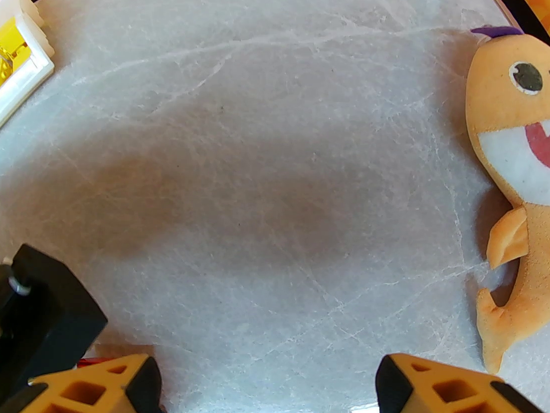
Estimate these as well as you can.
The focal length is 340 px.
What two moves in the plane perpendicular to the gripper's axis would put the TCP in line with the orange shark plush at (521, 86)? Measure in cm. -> 15.3cm right, 7.9cm up.
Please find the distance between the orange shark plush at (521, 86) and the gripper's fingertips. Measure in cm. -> 19.8cm.
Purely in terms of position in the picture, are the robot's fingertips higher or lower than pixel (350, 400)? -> Higher.
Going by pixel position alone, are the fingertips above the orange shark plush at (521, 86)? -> No.
